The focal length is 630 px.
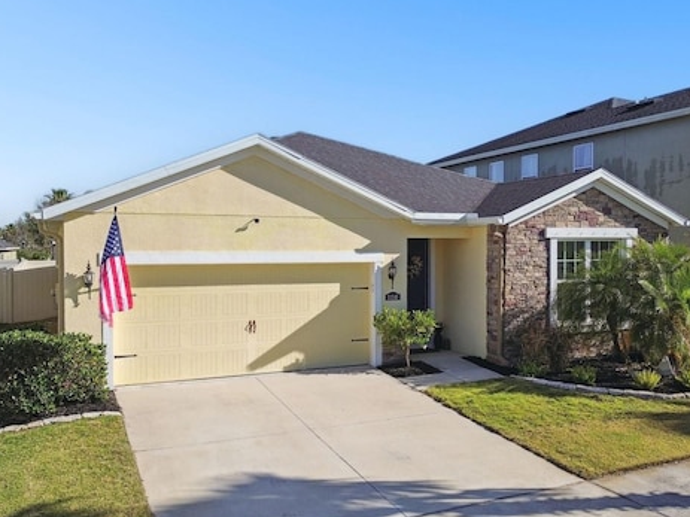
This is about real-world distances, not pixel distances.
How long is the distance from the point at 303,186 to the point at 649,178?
12.9m

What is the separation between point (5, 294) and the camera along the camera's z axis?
20821 millimetres

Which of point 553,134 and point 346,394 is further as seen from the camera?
point 553,134

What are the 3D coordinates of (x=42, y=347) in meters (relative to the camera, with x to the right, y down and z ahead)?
(-4.50, 1.35, 9.68)

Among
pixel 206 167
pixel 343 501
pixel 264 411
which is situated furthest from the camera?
pixel 206 167

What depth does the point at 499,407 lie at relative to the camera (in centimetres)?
1020

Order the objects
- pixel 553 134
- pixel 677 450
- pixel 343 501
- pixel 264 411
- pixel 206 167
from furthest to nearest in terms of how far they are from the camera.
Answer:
1. pixel 553 134
2. pixel 206 167
3. pixel 264 411
4. pixel 677 450
5. pixel 343 501

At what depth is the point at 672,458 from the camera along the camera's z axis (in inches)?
309

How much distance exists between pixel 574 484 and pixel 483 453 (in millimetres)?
1438

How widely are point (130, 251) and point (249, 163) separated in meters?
2.83

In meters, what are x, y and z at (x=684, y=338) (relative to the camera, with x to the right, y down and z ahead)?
(6.27, 1.48, 11.20)

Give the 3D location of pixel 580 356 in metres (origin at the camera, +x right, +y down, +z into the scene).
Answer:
(5.23, 2.18, 13.63)

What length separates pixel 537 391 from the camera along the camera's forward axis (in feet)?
36.9

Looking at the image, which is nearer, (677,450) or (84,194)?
(677,450)

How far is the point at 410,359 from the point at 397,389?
2.31 meters

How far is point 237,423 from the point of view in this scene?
9.72 m

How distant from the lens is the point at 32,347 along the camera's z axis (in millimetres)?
9638

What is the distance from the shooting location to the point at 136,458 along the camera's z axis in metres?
8.18

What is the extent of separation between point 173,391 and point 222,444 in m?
3.19

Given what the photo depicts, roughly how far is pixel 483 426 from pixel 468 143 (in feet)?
82.9

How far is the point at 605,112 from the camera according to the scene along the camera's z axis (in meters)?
23.4

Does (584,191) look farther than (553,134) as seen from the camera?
No

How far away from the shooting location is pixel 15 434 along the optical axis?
29.6 feet
